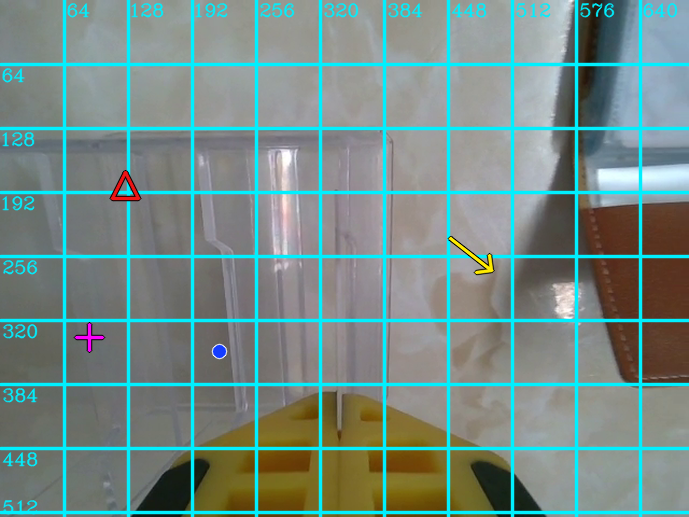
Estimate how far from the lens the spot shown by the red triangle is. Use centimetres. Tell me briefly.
Estimated at 15 centimeters.
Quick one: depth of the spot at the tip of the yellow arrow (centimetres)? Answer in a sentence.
It's 16 centimeters away.
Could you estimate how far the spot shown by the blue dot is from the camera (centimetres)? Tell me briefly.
17 centimeters or so.
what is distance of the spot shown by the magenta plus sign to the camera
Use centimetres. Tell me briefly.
Roughly 16 centimeters.
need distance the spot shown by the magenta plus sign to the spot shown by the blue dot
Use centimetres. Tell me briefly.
Looks like 5 centimeters.
